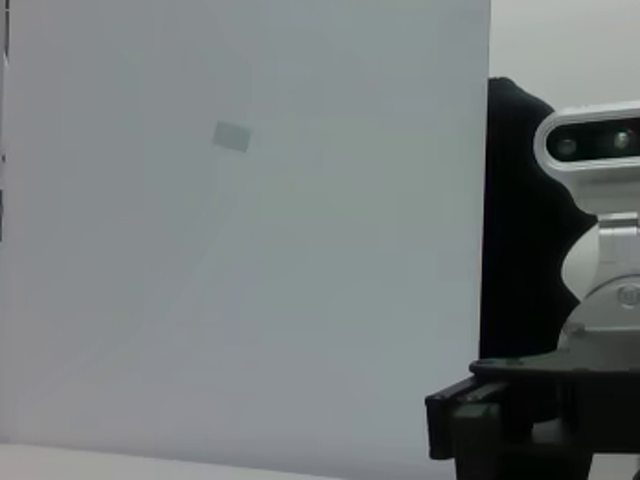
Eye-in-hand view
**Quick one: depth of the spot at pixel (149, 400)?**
93.8 cm

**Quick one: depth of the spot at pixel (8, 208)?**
95.2 cm

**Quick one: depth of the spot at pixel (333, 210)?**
89.9 cm

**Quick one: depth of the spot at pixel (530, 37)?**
184.4 cm

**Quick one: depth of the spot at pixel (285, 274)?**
91.0 cm

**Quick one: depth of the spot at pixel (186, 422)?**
93.2 cm

